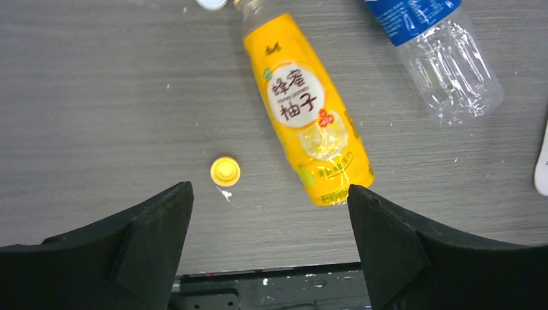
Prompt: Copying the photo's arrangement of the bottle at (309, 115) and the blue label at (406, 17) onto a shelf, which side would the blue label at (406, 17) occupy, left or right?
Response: right

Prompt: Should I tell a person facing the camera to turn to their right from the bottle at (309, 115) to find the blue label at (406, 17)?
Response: no

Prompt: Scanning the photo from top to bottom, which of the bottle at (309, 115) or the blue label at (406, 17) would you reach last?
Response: the bottle

